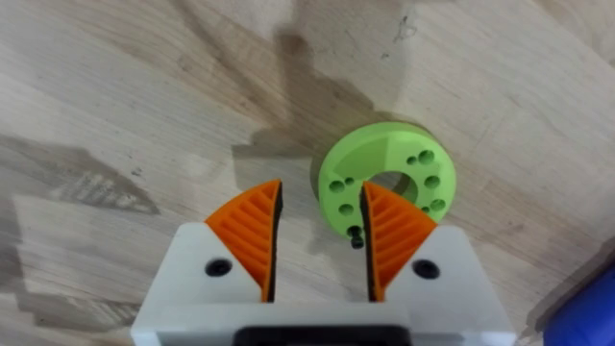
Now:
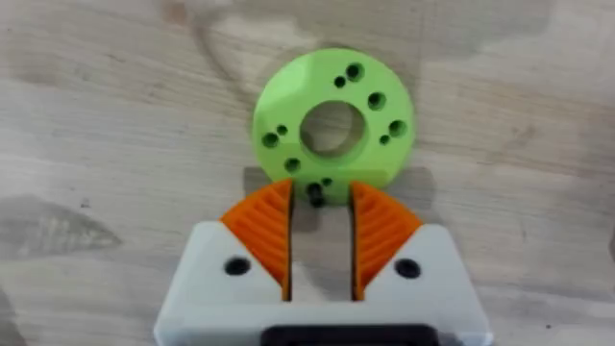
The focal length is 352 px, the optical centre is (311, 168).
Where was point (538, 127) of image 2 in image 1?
[525, 226]
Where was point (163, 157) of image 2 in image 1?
[229, 157]
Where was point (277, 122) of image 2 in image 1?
[348, 175]
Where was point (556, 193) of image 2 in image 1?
[513, 271]
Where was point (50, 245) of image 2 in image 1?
[85, 196]
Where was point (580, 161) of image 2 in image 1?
[539, 256]
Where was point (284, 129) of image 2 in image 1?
[351, 180]
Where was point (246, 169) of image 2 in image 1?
[297, 189]
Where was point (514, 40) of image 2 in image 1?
[542, 164]
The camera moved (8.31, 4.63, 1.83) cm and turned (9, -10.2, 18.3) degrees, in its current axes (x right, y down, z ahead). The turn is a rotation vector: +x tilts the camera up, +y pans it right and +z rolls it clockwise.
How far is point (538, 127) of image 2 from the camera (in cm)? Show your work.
Match in image 1: (525, 226)
Lens distortion: small
With the camera's turn undone = (525, 226) rotated by (-9, 10.2, -18.3) degrees = (648, 202)
Shift in x = 648 - 538 = 110 px
Pixels from centre = 648 - 311 = 337 px
Depth = (focal length · move right - pixels from centre · move ahead) / shift = (352 · 8.31 - 337 · 1.83) / 110 = (2925.12 - 616.71) / 110 = 2308.41 / 110 = 21.0 cm
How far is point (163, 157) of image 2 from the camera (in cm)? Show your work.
Match in image 1: (229, 157)
Lens distortion: small
With the camera's turn undone = (229, 157) rotated by (-9, 10.2, -18.3) degrees = (301, 228)
Shift in x = 301 - 163 = 138 px
Pixels from centre = 301 - 311 = -10 px
Depth = (focal length · move right - pixels from centre · move ahead) / shift = (352 · 8.31 - (-10) · 1.83) / 138 = (2925.12 - (-18.3)) / 138 = 2943.42 / 138 = 21.3 cm
